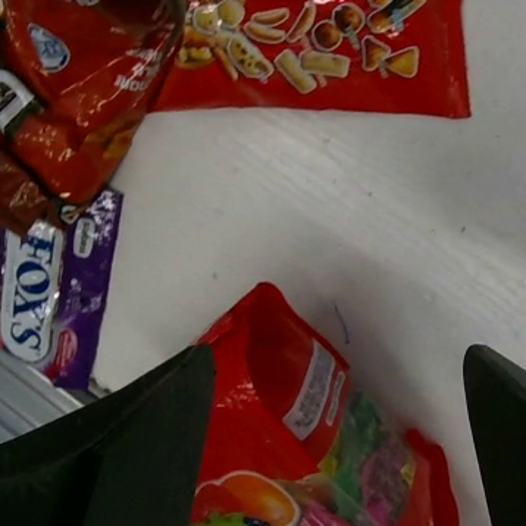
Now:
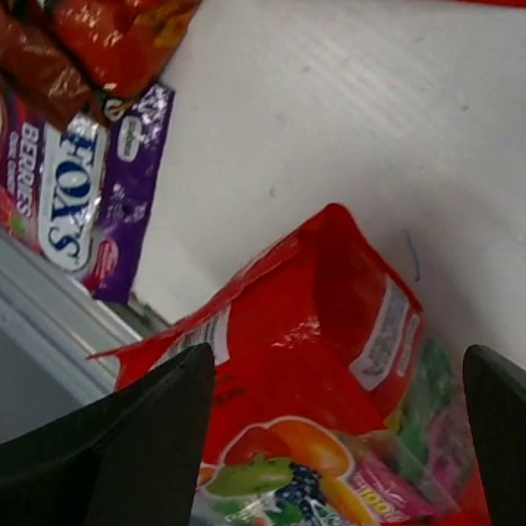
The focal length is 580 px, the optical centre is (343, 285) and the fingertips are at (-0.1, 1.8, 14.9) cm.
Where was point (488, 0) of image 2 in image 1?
[376, 109]
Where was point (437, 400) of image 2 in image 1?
[366, 445]
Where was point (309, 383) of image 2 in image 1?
[249, 438]
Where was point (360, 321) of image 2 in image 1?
[291, 380]
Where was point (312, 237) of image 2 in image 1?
[244, 312]
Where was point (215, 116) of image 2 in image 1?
[160, 214]
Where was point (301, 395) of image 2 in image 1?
[244, 450]
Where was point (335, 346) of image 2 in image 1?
[269, 403]
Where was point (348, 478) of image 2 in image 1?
[296, 524]
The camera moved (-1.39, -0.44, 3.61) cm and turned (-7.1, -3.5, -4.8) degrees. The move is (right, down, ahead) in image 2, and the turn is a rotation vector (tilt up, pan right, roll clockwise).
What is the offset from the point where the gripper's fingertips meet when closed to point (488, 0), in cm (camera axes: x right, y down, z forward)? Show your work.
In image 1: (376, 109)
Lens distortion: small
With the camera's turn undone = (376, 109) rotated by (7.1, 3.5, 4.8) degrees = (433, 31)
Parallax in x = 433 - 488 = -55 px
Pixels from centre = 433 - 343 = 90 px
Depth = (focal length * move right - pixels from centre * move ahead) / parallax = (580 * (-1.39) - 90 * 3.61) / (-55) = (-806.2 - 324.9) / (-55) = -1131.1 / (-55) = 20.6 cm
Right of the camera = (x - centre x) * depth / focal length = (488 - 343) * 20.6 / 580 = 5.2 cm
Down from the camera = (y - centre y) * depth / focal length = (0 - 285) * 20.6 / 580 = -10.1 cm
From the fingertips = (right, down, depth) - fingertips = (5.2, -10.1, 20.6) - (-0.1, 1.8, 14.9) = (5.3, -11.9, 5.7) cm
Between the fingers? no
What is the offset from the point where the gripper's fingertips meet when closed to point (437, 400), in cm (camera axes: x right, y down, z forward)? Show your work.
In image 1: (366, 445)
Lens distortion: small
With the camera's turn undone = (366, 445) rotated by (7.1, 3.5, 4.8) degrees = (390, 373)
Parallax in x = 390 - 437 = -47 px
Pixels from centre = 390 - 343 = 47 px
Depth = (focal length * move right - pixels from centre * move ahead) / parallax = (580 * (-1.39) - 47 * 3.61) / (-47) = (-806.2 - 169.67) / (-47) = -975.87 / (-47) = 20.8 cm
Right of the camera = (x - centre x) * depth / focal length = (437 - 343) * 20.8 / 580 = 3.4 cm
Down from the camera = (y - centre y) * depth / focal length = (400 - 285) * 20.8 / 580 = 4.1 cm
From the fingertips = (right, down, depth) - fingertips = (3.4, 4.1, 20.8) - (-0.1, 1.8, 14.9) = (3.5, 2.3, 5.9) cm
Between the fingers? no
